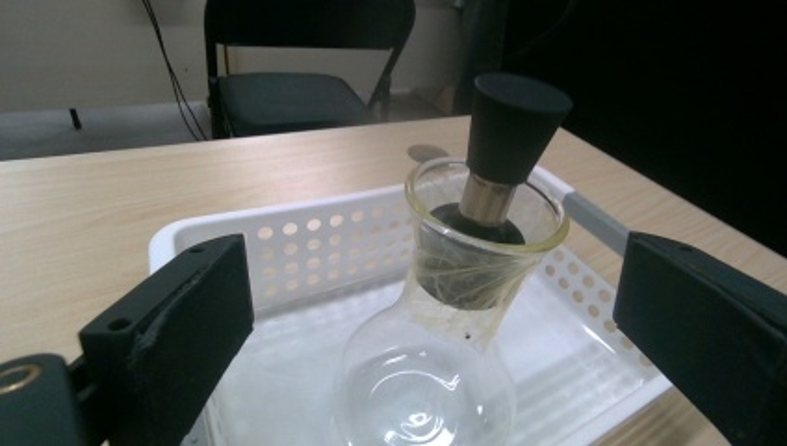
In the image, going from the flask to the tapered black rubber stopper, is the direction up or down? Up.
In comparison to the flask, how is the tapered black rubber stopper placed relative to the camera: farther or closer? Closer.
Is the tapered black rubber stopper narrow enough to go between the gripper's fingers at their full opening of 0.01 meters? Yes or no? No.
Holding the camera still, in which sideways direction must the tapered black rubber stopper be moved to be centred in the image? Left.
